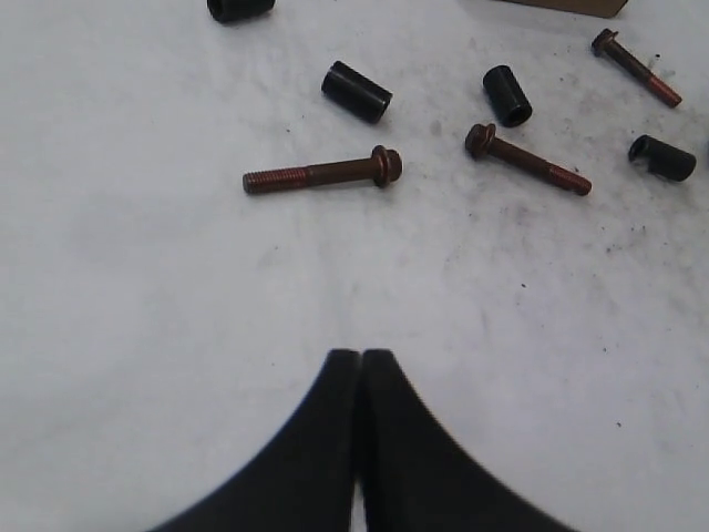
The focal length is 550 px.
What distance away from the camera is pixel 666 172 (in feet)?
1.09

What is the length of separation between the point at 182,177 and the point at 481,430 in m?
0.16

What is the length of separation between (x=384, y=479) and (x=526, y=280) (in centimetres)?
20.3

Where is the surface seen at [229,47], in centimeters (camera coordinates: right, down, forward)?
(-6.6, -10.2, 28.7)

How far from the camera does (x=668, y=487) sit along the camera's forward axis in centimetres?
21.9

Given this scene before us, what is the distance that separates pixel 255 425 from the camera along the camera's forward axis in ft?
0.61

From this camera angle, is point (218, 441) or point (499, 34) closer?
point (218, 441)

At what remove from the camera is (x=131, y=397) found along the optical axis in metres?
0.18

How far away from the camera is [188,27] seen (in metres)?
0.29

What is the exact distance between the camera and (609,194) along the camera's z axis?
313mm

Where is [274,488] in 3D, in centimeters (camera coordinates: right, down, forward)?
(-1.0, 3.0, 6.7)

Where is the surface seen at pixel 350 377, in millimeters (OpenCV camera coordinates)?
(-1, 25, 100)

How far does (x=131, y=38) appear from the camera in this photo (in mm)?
269

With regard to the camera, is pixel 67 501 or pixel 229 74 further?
pixel 229 74

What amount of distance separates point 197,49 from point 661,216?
0.889 ft

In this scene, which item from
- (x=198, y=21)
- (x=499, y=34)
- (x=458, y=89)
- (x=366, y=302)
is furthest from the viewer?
(x=499, y=34)

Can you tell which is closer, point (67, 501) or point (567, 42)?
point (67, 501)

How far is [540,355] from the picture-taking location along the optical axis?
0.776 ft

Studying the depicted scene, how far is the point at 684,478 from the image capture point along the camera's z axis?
0.734ft

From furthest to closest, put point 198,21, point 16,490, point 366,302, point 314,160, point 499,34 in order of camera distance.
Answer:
1. point 499,34
2. point 198,21
3. point 314,160
4. point 366,302
5. point 16,490

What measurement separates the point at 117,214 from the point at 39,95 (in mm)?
68

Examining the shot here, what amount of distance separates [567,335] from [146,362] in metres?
0.18

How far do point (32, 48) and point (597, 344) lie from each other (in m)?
0.29
